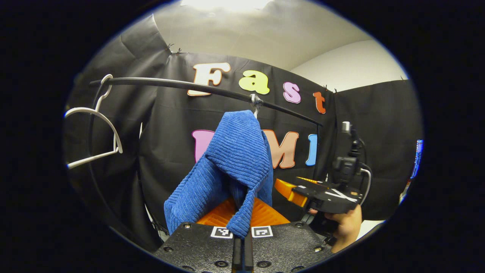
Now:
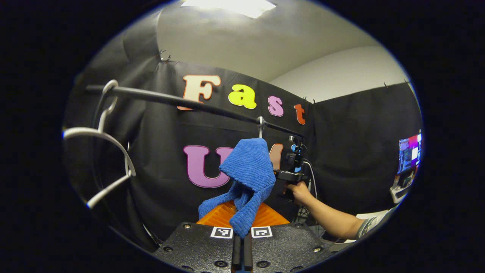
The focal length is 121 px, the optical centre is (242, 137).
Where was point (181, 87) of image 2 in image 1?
[191, 75]
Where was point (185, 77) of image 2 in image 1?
[194, 66]
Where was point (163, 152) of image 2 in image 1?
[171, 137]
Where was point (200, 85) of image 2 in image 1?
[209, 72]
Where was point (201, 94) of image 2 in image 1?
[210, 80]
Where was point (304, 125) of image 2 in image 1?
[324, 115]
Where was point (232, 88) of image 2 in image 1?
[243, 74]
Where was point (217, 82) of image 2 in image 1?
[227, 69]
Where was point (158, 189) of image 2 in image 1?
[165, 172]
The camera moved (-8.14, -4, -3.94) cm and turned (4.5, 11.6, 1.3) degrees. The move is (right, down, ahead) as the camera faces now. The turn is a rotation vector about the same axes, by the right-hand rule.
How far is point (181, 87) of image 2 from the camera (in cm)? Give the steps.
Match in image 1: (191, 75)
Lens distortion: too large to triangulate
Estimated depth ≈ 65.4 cm
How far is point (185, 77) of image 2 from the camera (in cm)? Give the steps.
Match in image 1: (194, 66)
Lens distortion: too large to triangulate
Estimated depth ≈ 66.2 cm
